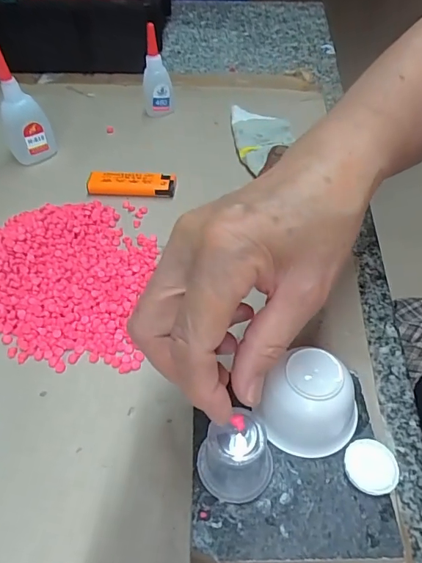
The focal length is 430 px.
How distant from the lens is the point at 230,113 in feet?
1.604

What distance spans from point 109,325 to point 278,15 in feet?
2.369

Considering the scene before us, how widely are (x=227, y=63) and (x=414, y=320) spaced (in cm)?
45.7

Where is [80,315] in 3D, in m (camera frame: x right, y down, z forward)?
(-0.092, 0.024, 0.304)

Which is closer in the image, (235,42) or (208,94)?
(208,94)

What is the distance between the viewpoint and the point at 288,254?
176 millimetres

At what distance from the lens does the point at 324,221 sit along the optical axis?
0.181m

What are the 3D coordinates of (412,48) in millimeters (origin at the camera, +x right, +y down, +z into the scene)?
(123, -143, 266)

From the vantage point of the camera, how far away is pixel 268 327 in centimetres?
18.8

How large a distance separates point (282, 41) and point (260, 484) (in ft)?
2.223

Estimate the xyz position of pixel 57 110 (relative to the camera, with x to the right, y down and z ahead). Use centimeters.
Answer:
(-19.0, -21.3, 53.8)

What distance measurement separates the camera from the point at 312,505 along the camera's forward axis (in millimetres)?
213

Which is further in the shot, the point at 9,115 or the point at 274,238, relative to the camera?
the point at 9,115

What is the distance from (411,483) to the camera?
24.2cm

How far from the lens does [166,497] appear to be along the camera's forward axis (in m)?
0.231

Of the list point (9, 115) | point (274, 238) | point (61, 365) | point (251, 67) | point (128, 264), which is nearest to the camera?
point (274, 238)

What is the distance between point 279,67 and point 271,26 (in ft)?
0.553

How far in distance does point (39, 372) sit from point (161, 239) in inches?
5.71

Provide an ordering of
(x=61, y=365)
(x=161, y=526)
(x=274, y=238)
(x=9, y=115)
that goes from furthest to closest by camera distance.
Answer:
(x=9, y=115) → (x=61, y=365) → (x=161, y=526) → (x=274, y=238)

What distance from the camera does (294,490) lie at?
0.713ft

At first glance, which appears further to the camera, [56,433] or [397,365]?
[397,365]

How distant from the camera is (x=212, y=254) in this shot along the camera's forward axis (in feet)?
0.532

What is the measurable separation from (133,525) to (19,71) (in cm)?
61.7
